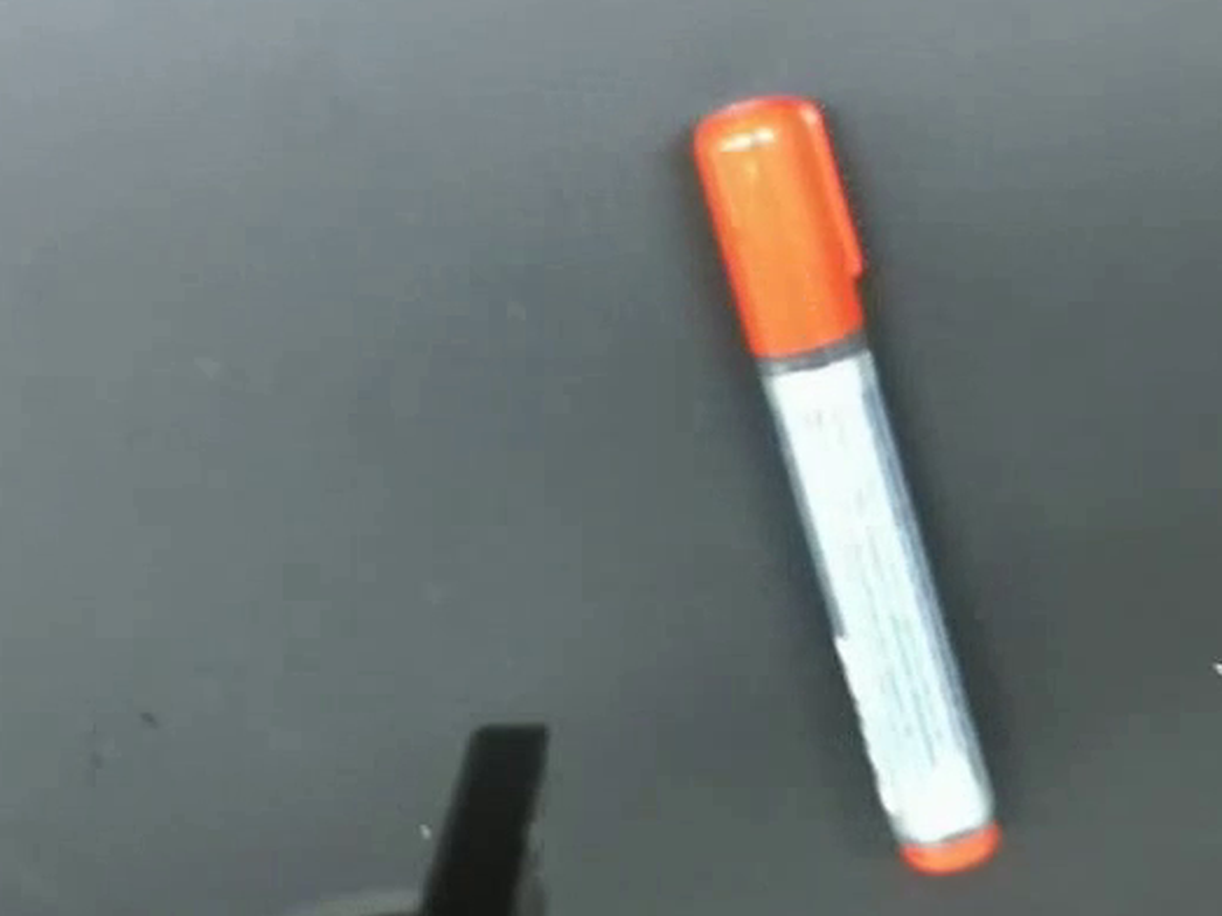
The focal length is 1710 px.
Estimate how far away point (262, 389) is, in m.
0.280
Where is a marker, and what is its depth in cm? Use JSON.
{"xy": [760, 141], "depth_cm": 25.1}
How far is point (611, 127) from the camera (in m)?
0.265
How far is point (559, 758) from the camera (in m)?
0.304
